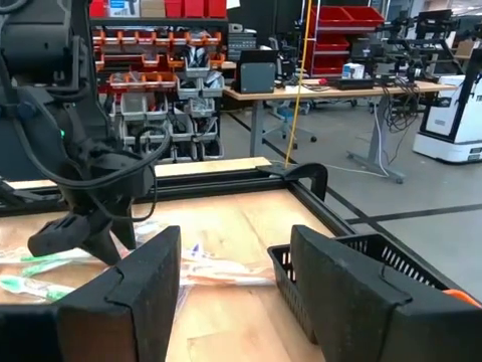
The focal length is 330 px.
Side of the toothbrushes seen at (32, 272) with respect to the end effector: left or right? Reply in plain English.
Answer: In this image, the toothbrushes seen at (32, 272) sits on the gripper's left.
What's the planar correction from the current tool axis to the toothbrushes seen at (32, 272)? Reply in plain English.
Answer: The in-plane displacement from the gripper axis to the toothbrushes seen at (32, 272) amounts to 9.2 in left and 7.9 in down.
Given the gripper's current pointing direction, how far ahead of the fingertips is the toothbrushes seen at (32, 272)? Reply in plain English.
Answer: The forward distance from the fingertips along the gripper's axis to the toothbrushes seen at (32, 272) is 10.1 in.
